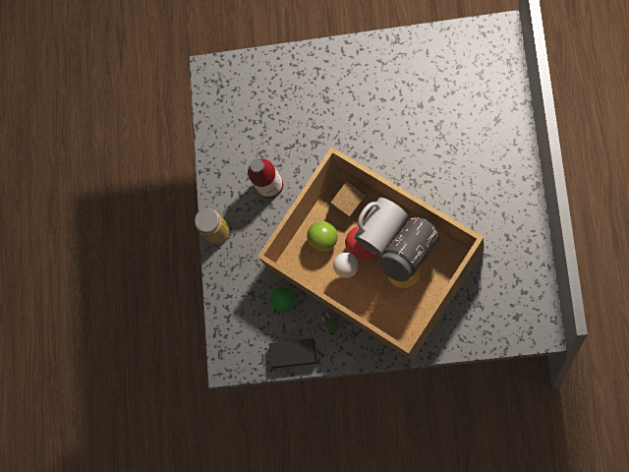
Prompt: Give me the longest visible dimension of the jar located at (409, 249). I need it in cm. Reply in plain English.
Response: I'd put the jar located at (409, 249) at 14 cm.

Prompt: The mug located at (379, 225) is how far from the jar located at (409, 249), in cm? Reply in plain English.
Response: It comes to 8 cm.

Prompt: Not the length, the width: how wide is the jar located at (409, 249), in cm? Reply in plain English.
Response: Somewhere near 8 cm.

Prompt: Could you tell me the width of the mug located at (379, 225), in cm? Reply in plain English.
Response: It measures about 9 cm.

